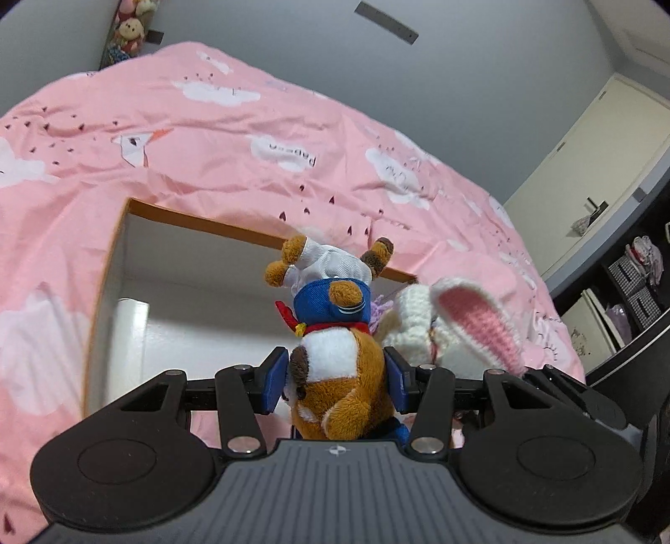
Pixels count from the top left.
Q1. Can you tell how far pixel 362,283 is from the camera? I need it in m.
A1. The camera is 0.16 m from pixel 362,283.

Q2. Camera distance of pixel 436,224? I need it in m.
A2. I'd estimate 0.82 m.

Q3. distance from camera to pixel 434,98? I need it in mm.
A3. Roughly 1794 mm from the viewpoint.

